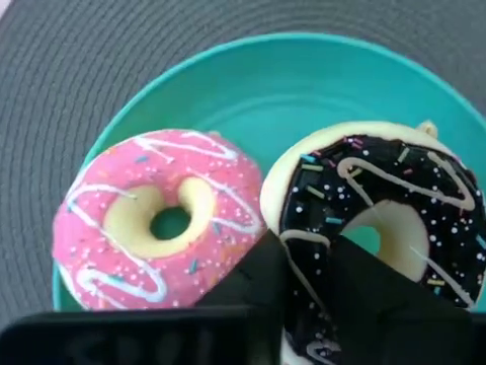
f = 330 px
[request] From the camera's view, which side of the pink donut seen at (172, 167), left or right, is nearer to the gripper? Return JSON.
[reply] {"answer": "right"}
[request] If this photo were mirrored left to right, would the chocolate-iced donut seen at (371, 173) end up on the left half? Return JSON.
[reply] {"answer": "yes"}
